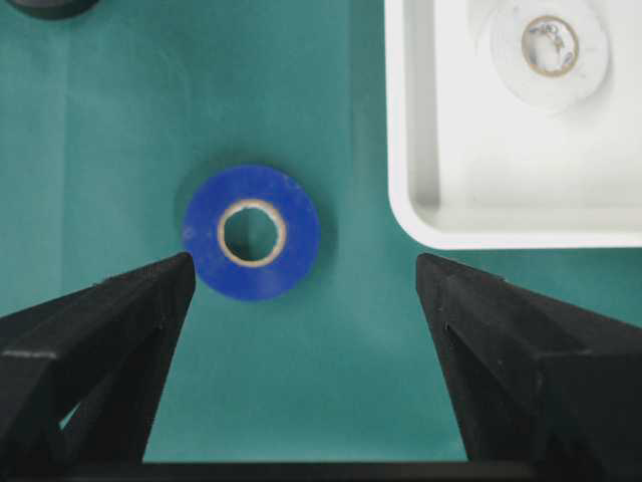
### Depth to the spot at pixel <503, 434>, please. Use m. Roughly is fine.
About 0.12 metres from the camera.

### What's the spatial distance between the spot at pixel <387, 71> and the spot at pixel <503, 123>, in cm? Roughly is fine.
Straight line: 9 centimetres.

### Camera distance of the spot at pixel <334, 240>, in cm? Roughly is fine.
It's roughly 37 centimetres from the lens.

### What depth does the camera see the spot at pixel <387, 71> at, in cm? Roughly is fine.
Looks like 35 centimetres.

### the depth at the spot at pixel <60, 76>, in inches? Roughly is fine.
About 14 inches from the camera.

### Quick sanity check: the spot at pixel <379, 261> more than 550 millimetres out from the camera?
No

